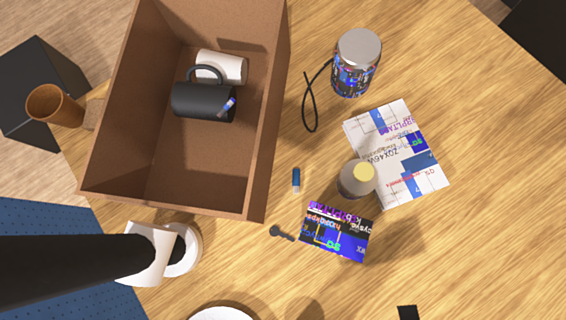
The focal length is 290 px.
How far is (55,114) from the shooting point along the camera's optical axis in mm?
571

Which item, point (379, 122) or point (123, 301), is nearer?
point (379, 122)

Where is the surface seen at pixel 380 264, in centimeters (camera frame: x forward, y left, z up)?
(52.9, -17.8, -19.0)

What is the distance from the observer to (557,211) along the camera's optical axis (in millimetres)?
528

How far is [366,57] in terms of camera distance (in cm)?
49.6

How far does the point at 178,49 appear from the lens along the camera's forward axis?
65.9 cm

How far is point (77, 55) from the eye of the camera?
181.5 cm

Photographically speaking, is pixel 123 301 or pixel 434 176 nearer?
pixel 434 176

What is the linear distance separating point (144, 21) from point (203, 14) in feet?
0.352

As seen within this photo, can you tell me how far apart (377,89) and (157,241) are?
0.505 metres

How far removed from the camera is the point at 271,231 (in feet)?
1.821

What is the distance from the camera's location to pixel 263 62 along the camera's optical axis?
649mm

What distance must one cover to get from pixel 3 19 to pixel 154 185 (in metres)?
2.302

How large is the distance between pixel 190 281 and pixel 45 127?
142.0cm

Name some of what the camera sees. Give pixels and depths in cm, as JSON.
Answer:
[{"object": "mug", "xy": [202, 97], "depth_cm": 55.3}, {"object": "battery", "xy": [225, 107], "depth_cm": 54.1}, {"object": "cup", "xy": [49, 104], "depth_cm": 61.9}]

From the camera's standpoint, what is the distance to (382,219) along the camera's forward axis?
548 mm

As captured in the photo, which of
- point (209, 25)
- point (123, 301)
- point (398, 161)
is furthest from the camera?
point (123, 301)

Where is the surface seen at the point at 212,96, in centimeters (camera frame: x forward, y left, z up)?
(55.2, 13.4, 12.1)
